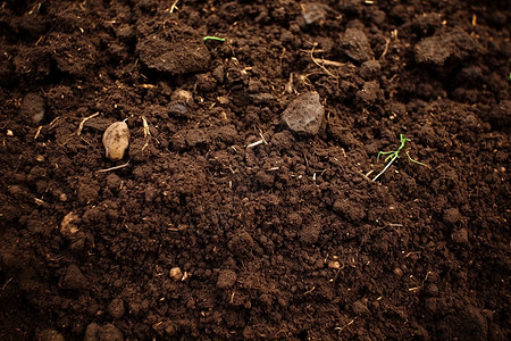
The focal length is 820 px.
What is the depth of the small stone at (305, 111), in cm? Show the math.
Endpoints: (308, 91), (308, 135)
Actual span ≈ 3.1 cm
Span in the image = 135 - 91 = 44 px
Depth = focal length × actual span / span in the image = 820 × 3.1 / 44 = 57.8 cm
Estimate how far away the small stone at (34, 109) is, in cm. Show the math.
Endpoints: (33, 93), (33, 124)
Actual span ≈ 2.2 cm
Span in the image = 124 - 93 = 31 px
Depth = focal length × actual span / span in the image = 820 × 2.2 / 31 = 58.2 cm
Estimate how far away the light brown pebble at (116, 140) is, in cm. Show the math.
Endpoints: (116, 121), (116, 160)
Actual span ≈ 2.6 cm
Span in the image = 160 - 121 = 39 px
Depth = focal length × actual span / span in the image = 820 × 2.6 / 39 = 54.7 cm
